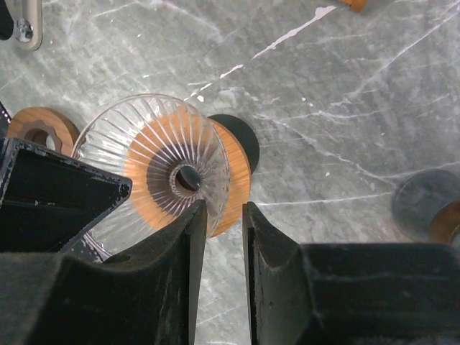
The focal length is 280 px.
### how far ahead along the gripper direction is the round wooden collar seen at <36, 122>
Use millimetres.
About 193 mm.

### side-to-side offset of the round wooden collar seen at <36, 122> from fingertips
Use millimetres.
253 mm to the left or so.

